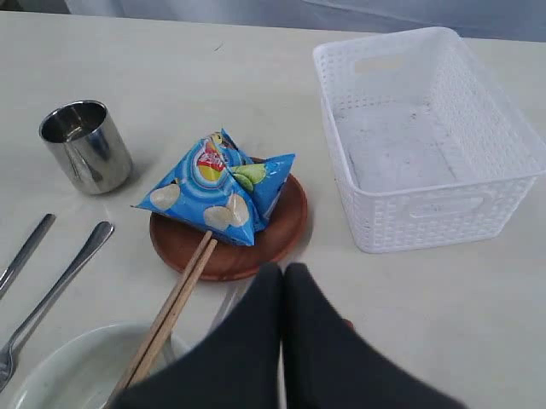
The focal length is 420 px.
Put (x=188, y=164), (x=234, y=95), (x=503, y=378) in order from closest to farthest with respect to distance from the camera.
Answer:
(x=503, y=378)
(x=188, y=164)
(x=234, y=95)

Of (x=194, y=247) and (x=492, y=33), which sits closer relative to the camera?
(x=194, y=247)

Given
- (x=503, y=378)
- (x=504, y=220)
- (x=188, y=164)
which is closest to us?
(x=503, y=378)

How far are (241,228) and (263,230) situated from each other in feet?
0.172

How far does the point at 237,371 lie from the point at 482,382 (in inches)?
11.69

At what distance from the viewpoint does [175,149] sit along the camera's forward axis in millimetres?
496

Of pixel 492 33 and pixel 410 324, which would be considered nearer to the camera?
pixel 410 324

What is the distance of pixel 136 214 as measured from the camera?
0.435m

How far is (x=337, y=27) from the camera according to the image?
0.787m

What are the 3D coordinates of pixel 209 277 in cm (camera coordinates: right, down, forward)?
(-5.4, 7.7, 36.2)

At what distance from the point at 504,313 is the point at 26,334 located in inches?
15.30

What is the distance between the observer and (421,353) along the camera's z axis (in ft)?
1.027

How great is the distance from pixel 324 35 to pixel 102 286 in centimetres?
46.3

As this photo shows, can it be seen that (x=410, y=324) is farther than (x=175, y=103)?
No

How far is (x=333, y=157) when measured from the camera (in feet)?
1.348

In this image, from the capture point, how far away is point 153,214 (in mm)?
406

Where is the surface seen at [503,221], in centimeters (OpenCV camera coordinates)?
(18.9, 2.7, 34.6)

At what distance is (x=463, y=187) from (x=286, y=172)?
141 millimetres

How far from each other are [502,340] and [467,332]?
2.4cm

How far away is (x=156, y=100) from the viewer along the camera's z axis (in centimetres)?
56.5

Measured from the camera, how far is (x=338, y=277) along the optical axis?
0.361 m

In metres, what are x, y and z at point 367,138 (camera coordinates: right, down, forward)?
(0.106, -0.055, 0.468)

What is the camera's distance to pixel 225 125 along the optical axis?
0.516m
